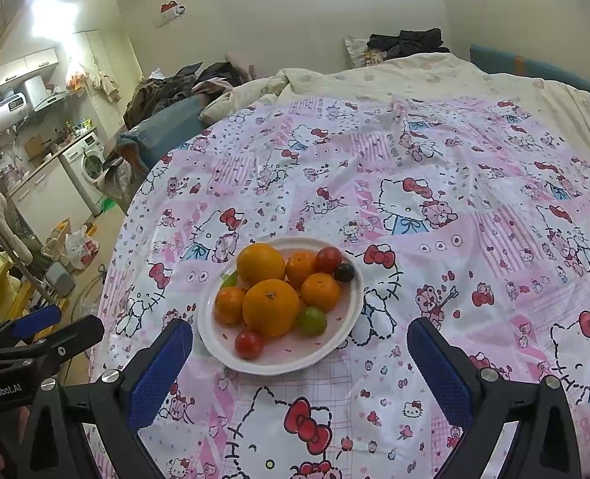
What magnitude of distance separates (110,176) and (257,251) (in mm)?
773

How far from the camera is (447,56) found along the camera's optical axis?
2.847 feet

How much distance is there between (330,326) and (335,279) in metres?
0.055

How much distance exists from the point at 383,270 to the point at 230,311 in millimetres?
183

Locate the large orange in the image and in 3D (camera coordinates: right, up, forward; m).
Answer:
(270, 306), at (-0.024, -0.067, 0.255)

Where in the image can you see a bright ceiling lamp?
[52,17]

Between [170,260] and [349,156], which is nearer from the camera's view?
[170,260]

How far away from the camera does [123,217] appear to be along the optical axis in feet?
6.236

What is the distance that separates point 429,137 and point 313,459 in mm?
580

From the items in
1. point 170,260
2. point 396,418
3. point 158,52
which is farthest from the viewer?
point 158,52

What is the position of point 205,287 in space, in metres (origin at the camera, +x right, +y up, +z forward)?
(-0.124, -0.066, 0.345)

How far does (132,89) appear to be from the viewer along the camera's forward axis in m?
2.415

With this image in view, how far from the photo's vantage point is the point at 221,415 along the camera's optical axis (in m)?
0.215

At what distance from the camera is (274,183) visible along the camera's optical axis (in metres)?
0.515

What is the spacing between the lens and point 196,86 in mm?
843

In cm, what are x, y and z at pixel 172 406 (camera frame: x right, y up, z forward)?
(-13.8, -18.4, 22.5)

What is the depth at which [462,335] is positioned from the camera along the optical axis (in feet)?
0.704

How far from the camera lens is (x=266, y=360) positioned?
9.90 inches

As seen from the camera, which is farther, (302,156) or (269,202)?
(302,156)
